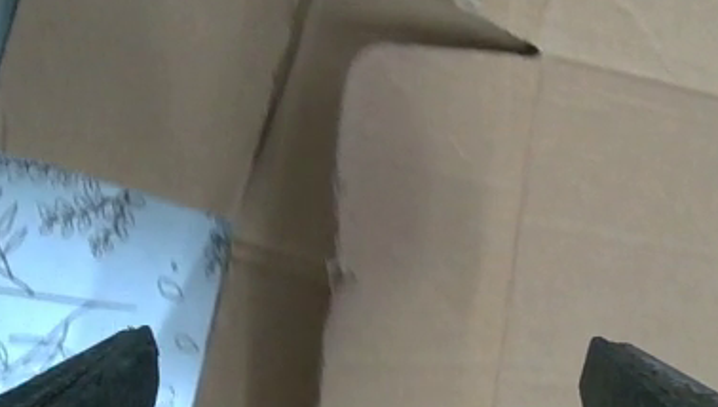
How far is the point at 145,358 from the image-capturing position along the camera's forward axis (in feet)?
0.488

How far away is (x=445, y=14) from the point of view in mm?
200

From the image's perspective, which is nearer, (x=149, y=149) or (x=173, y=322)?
(x=149, y=149)

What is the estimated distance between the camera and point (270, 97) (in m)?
0.190

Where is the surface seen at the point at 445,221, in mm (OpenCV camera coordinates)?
(22, 5, 205)

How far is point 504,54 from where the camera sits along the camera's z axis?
8.10 inches

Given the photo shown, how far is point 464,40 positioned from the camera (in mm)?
203

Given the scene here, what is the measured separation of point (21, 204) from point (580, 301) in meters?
0.144

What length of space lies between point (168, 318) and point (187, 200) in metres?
0.040

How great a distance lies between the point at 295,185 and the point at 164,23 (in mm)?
47

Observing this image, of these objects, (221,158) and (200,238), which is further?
(200,238)

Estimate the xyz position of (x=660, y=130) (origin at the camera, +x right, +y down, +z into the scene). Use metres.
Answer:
(0.083, -0.020, 0.224)

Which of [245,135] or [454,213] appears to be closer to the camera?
[245,135]

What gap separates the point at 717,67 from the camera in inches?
8.85

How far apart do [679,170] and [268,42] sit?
0.396 ft

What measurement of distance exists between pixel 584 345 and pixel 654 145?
0.191ft

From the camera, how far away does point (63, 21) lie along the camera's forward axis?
0.172m

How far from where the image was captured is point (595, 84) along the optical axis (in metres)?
0.215

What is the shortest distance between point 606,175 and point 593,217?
1.2 centimetres

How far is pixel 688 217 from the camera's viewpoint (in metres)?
0.232

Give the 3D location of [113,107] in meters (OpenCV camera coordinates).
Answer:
(-0.052, -0.020, 0.175)
